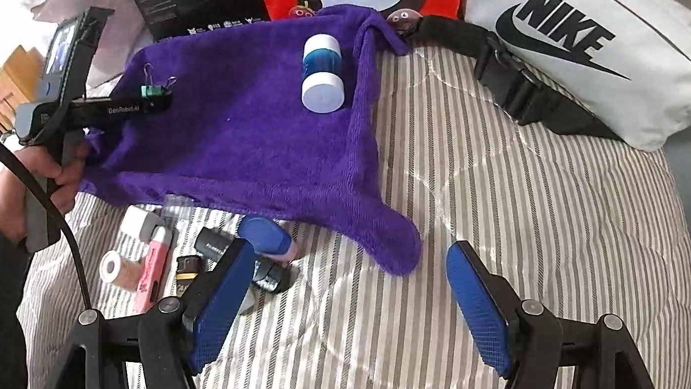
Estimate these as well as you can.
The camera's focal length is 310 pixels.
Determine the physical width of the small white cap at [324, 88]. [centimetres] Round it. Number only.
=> 3
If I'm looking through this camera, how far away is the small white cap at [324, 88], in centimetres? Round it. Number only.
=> 24
